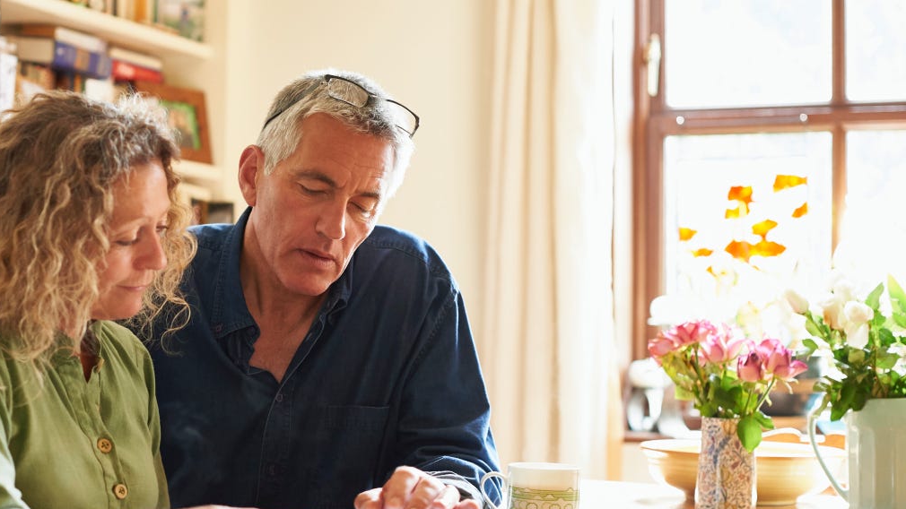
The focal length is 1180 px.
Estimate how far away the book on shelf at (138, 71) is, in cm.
376.7
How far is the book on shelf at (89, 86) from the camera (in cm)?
356.6
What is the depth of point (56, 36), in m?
3.461
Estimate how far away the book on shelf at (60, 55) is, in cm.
343.0
